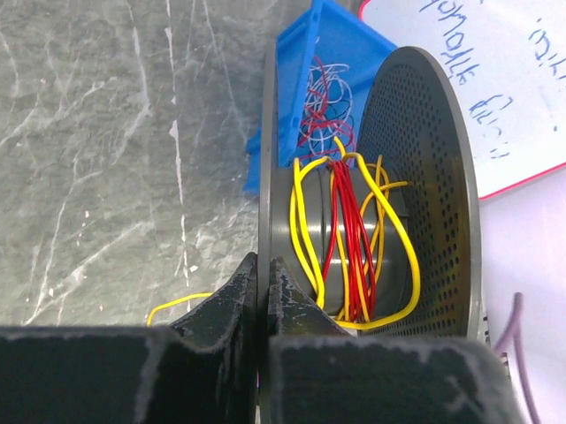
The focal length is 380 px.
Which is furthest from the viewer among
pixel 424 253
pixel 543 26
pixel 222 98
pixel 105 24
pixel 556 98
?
pixel 556 98

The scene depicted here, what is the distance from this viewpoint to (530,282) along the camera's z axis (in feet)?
2.437

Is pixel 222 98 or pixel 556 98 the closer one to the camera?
pixel 222 98

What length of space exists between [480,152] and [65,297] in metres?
0.672

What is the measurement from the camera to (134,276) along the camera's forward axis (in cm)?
41.3

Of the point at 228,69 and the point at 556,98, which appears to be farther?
the point at 556,98

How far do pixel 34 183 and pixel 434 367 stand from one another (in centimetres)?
42.7

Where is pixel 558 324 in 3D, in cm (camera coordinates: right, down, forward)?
(51.6, 21.1, 70.3)

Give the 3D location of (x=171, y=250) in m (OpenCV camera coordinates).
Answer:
(-0.128, 0.044, 0.437)

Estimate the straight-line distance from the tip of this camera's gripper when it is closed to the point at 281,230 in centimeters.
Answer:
1.8

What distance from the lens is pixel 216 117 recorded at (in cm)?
48.3

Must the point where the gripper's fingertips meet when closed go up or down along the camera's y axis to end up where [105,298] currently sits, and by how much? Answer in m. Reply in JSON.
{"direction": "down", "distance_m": 0.071}

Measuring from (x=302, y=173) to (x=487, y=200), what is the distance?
2.517 ft

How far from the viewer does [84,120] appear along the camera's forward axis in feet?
1.314

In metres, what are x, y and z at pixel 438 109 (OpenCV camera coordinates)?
(0.058, -0.039, 0.143)

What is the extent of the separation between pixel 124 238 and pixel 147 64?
0.665 feet

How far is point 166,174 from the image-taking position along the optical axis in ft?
1.454

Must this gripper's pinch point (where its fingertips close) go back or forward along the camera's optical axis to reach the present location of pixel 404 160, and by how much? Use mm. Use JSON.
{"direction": "forward", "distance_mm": 20}

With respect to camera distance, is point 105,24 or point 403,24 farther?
point 403,24

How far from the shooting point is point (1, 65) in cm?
36.5

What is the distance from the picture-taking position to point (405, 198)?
16.7 cm

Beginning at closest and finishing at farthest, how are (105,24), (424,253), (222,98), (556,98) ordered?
(424,253)
(105,24)
(222,98)
(556,98)

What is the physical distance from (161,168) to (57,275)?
155mm

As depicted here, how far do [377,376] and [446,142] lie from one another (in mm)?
122

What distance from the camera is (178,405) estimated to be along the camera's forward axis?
40 mm

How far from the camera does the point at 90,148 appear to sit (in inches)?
15.81

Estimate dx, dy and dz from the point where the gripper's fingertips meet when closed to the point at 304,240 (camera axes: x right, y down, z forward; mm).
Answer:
(15, -6, 13)
